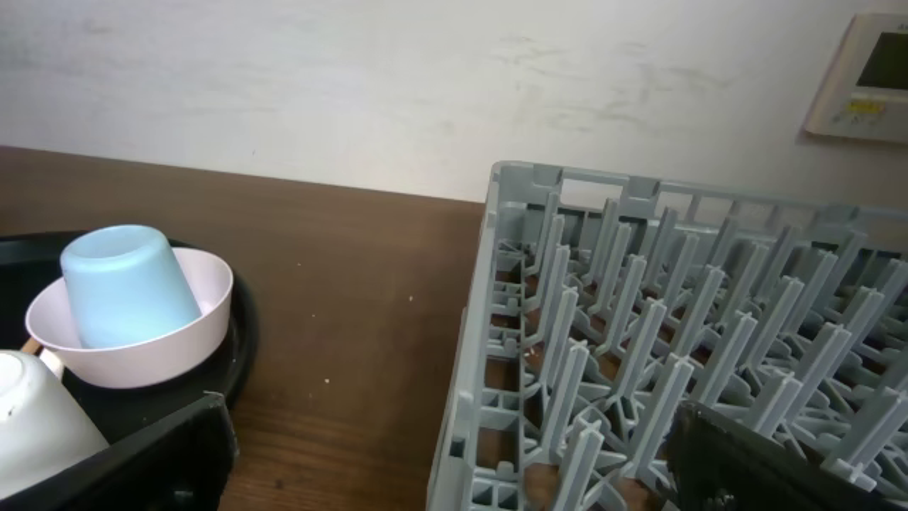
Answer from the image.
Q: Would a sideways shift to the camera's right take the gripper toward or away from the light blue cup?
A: Away from.
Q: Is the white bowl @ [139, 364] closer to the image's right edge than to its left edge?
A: No.
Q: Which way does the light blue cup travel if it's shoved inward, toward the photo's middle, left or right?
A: Right.
